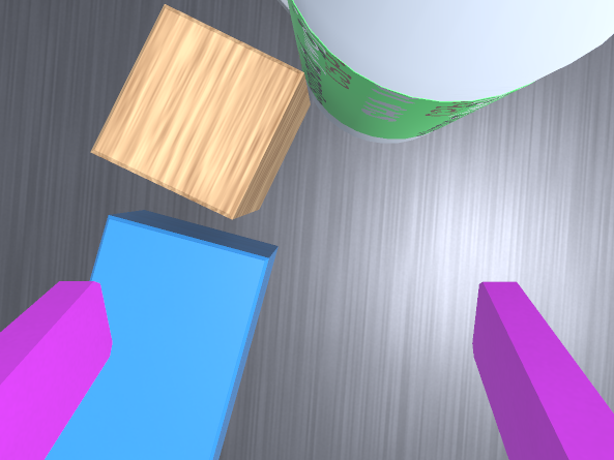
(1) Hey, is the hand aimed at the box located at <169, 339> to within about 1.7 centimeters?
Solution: no
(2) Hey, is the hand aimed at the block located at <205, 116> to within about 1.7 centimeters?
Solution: no
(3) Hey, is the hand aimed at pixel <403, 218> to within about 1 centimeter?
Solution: no
